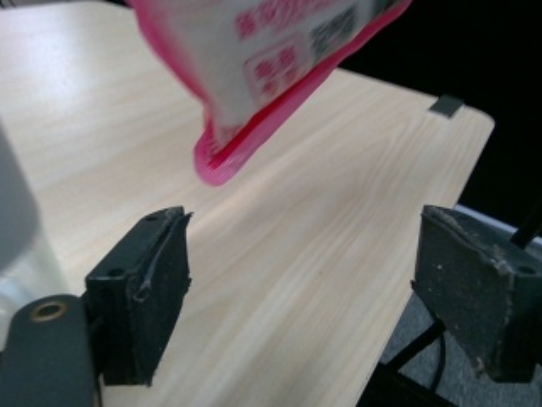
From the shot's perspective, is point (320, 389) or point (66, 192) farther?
point (66, 192)

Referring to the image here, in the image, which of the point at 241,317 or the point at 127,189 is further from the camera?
the point at 127,189

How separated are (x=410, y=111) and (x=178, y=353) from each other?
28.9 cm

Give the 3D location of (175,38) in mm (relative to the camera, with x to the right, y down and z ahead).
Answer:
(-28, -48, 106)

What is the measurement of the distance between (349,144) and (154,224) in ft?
0.682

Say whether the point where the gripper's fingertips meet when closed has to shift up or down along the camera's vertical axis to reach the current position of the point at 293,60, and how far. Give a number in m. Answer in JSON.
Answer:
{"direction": "up", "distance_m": 0.058}

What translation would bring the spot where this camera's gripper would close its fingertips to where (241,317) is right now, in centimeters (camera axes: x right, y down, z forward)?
(-2.3, 3.9, 3.7)

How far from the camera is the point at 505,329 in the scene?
6.8 cm

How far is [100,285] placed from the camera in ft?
0.217

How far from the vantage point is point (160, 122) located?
0.274 metres

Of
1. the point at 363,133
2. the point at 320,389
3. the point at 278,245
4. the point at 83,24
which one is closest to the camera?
the point at 320,389

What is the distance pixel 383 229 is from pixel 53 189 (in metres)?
0.184

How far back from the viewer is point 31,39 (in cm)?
40.1

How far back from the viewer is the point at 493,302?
71mm

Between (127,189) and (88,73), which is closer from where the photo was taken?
(127,189)

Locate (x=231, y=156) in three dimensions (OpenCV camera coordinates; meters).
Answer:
(-0.016, -0.018, 0.145)

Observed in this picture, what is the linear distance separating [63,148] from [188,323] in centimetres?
16.0

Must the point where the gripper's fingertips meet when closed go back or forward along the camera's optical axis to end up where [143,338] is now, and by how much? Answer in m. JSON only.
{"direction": "back", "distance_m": 0.043}

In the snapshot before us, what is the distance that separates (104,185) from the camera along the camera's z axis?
0.693ft

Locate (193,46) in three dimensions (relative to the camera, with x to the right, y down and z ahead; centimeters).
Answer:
(-2.3, -4.6, 10.9)

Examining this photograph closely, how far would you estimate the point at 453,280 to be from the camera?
3.32 inches

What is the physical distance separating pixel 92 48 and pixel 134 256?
0.402m

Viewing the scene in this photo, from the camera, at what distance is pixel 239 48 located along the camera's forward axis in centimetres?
11.5

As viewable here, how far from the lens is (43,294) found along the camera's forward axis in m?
0.151

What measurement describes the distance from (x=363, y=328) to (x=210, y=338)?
62mm

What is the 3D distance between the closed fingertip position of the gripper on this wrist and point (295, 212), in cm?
9.2

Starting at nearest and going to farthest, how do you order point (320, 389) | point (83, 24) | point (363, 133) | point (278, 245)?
point (320, 389), point (278, 245), point (363, 133), point (83, 24)
